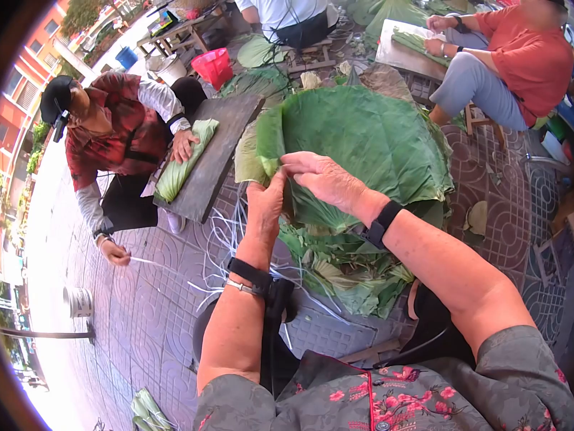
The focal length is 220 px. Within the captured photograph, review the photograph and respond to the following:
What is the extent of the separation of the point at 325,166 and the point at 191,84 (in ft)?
2.43

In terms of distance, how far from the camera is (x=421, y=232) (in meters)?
0.23

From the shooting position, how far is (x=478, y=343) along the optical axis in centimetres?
14.2

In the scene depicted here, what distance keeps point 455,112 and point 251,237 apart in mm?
809

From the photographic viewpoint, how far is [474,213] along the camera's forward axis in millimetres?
653

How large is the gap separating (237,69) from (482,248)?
5.731 ft

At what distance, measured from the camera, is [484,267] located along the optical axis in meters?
0.17

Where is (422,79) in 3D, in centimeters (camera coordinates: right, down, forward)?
(75.8, -80.7, 91.8)

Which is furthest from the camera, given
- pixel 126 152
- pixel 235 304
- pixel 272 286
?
pixel 126 152

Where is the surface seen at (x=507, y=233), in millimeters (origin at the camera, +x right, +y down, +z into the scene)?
(973, 82, 608)

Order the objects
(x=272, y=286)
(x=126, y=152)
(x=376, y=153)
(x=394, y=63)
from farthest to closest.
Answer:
1. (x=126, y=152)
2. (x=394, y=63)
3. (x=376, y=153)
4. (x=272, y=286)

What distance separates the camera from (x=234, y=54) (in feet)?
4.45

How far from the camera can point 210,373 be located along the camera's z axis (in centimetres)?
23.0

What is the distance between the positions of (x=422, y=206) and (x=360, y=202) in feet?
0.69

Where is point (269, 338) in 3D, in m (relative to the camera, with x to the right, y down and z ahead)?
(-0.032, 0.198, 0.316)

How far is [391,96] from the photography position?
402 millimetres

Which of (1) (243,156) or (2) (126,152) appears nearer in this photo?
(1) (243,156)

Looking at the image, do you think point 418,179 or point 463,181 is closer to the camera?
point 418,179

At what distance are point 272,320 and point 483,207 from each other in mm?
923

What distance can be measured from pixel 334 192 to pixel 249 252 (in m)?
0.14

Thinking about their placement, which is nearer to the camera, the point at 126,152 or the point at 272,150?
the point at 272,150

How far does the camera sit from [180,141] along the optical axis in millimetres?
663

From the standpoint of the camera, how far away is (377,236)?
0.29 metres
